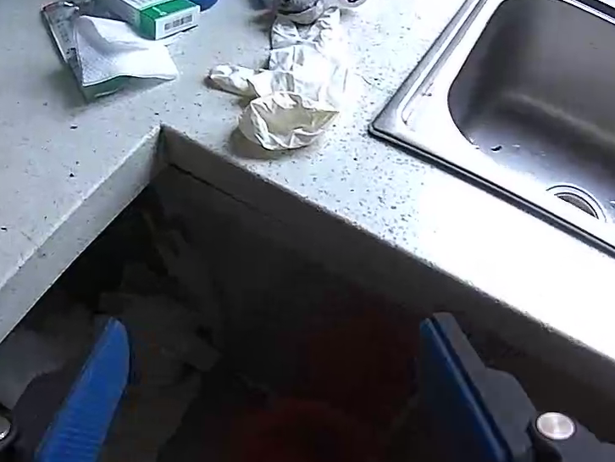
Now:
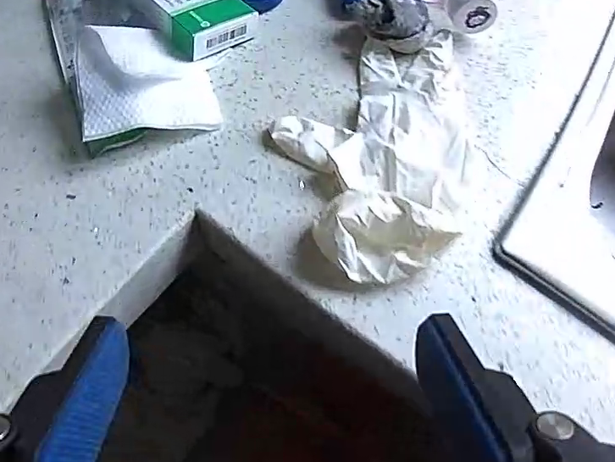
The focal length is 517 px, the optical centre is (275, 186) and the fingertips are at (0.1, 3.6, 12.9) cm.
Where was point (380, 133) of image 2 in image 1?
[284, 67]
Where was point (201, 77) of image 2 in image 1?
[161, 49]
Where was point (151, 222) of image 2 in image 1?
[130, 134]
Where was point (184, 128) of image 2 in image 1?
[152, 77]
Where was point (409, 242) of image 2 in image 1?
[303, 122]
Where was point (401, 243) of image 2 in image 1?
[298, 124]
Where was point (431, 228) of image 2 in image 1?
[316, 109]
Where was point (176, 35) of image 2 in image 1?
[143, 23]
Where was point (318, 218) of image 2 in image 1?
[242, 117]
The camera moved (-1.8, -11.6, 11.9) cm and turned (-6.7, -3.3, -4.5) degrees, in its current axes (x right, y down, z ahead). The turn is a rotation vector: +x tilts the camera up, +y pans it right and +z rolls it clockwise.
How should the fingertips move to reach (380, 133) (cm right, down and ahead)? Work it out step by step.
Match in image 1: (284, 67)
Lens distortion: small
Without the rotation = (284, 67) rotated by (6.7, 3.3, 4.5) degrees = (327, 3)
Shift in y = 3 - 133 = -130 px
Pixels from centre = 3 - 186 = -183 px
Depth = (focal length · move down - pixels from centre · move ahead) / shift = (517 · (-11.6) - (-183) · 11.9) / (-130) = (-5997.2 - (-2177.7)) / (-130) = -3819.5 / (-130) = 29.4 cm
Right of the camera ≈ 6.1 cm
Down from the camera ≈ -3.1 cm
From the fingertips = (right, down, depth) - fingertips = (6.1, -3.1, 29.4) - (0.1, 3.6, 12.9) = (6.0, -6.7, 16.5) cm
Between the fingers? no
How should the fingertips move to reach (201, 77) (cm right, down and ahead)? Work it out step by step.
Match in image 1: (161, 49)
Lens distortion: too large to triangulate
Depth by eye ≈ 32.1 cm
Right of the camera ≈ -4.7 cm
Down from the camera ≈ -6.9 cm
From the fingertips = (right, down, depth) - fingertips = (-4.7, -6.9, 32.1) - (0.1, 3.6, 12.9) = (-4.8, -10.5, 19.2) cm
Between the fingers? no
